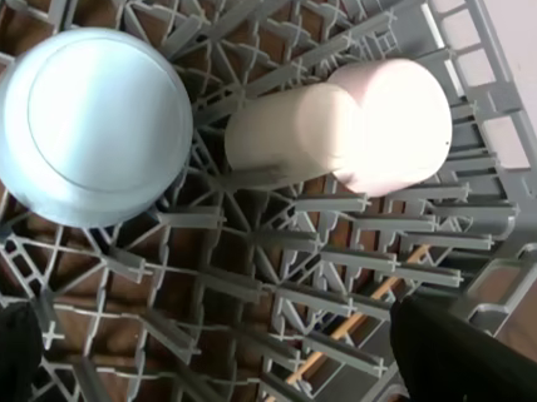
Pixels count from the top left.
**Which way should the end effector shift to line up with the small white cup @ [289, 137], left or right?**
To reach the small white cup @ [289, 137], the hand has to go right.

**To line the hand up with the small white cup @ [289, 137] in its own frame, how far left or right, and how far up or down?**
To line the gripper up with the small white cup @ [289, 137] in its own frame, it should move 51 millimetres to the right and 21 millimetres down.

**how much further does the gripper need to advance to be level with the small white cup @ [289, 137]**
The gripper's remaining advance to be level with the small white cup @ [289, 137] is 180 millimetres.

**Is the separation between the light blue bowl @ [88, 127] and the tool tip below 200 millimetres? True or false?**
true

